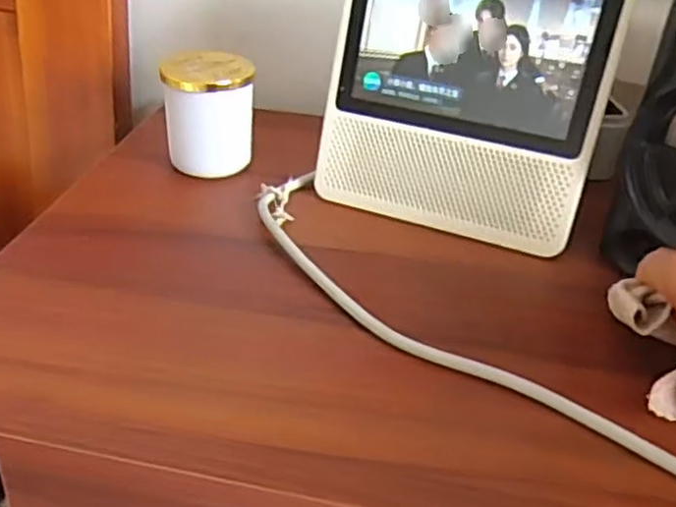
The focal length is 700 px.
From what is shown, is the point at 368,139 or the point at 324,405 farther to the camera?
the point at 368,139

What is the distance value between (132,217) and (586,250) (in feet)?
1.069

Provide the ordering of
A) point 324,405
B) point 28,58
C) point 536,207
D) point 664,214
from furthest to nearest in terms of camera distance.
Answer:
point 28,58 → point 536,207 → point 664,214 → point 324,405

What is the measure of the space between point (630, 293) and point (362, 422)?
178mm

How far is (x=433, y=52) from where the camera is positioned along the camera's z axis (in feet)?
1.605

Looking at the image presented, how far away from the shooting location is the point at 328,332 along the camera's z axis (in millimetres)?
406

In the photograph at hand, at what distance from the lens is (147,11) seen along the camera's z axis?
26.92 inches

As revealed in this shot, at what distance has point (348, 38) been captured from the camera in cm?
50.8

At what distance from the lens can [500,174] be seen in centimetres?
49.4

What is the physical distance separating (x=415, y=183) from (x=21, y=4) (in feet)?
1.357

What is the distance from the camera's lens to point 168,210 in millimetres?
528

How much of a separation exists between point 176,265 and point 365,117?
0.176 meters

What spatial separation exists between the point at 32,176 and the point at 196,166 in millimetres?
251

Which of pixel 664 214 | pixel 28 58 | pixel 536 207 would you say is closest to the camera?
pixel 664 214

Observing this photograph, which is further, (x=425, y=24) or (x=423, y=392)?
(x=425, y=24)

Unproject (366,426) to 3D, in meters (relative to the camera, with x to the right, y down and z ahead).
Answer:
(0.014, 0.086, 0.347)

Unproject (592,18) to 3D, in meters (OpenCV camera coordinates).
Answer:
(0.160, -0.148, 0.450)

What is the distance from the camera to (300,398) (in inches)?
14.17

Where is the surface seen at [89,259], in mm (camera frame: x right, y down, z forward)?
(-168, 4, 465)

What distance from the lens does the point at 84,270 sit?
45.4cm

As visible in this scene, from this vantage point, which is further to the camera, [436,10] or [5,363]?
[436,10]

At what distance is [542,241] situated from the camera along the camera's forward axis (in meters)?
0.493

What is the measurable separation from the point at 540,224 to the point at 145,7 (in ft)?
1.448
